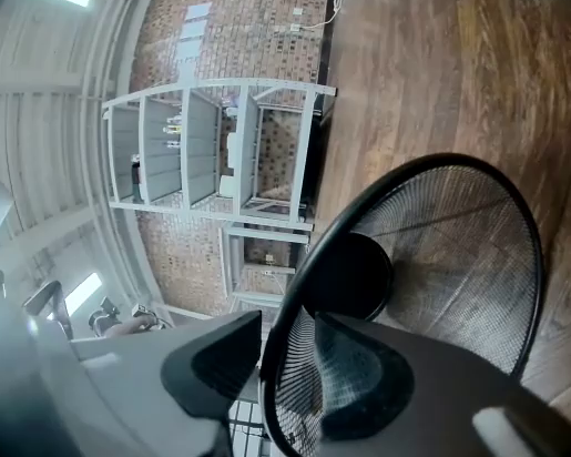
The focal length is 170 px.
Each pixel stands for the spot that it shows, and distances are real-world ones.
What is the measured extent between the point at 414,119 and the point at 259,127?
4.955 feet

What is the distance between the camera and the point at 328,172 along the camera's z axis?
932 mm

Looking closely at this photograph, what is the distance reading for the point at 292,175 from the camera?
1644 mm

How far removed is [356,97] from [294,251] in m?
1.68

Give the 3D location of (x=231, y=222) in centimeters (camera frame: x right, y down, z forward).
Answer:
(-47.5, -5.4, 142.9)

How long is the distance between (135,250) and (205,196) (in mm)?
1882

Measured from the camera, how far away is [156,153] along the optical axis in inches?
47.68

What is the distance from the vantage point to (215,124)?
1424 millimetres

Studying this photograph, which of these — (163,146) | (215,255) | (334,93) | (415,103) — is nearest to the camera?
(415,103)

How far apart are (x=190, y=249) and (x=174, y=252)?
29.9cm

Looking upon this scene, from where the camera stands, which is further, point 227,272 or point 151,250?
point 151,250

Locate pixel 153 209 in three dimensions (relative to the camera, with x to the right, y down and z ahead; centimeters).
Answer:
(-113.4, -17.1, 123.3)

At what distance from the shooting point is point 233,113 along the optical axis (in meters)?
1.12

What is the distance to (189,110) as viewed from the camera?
93.4 centimetres

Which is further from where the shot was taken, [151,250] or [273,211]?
[151,250]

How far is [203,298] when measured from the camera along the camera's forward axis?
2486 mm

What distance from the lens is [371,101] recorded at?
41.0 cm

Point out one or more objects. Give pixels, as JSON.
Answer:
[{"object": "black wire-mesh wastebasket", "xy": [459, 253]}]
